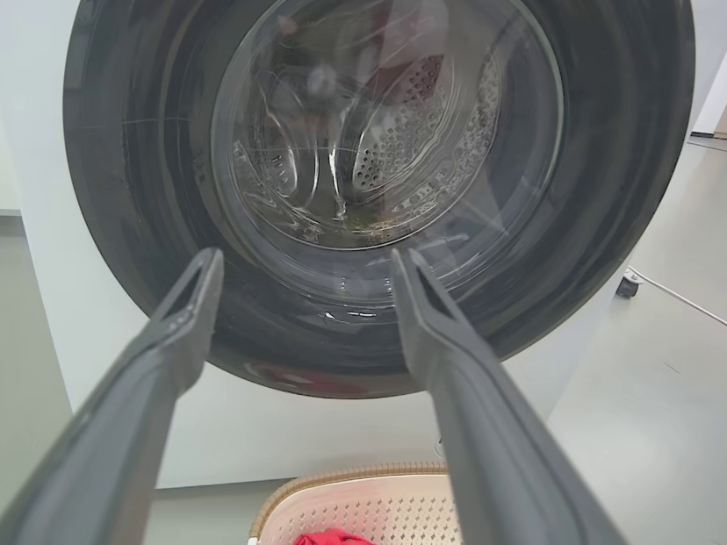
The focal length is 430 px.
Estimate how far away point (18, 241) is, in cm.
108.8
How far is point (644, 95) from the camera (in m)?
0.324
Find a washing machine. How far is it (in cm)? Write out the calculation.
Pixel: (313, 89)
Edge pixels: (21, 200), (659, 200)
Apparent size = 659 - 21 = 638 px
Physical size: about 53.8 cm
Depth = focal length * physical size / apparent size = 430 * 53.8 / 638 = 36.3 cm
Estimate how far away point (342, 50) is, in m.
0.331
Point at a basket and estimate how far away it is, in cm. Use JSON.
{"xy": [386, 502], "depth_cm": 48.0}
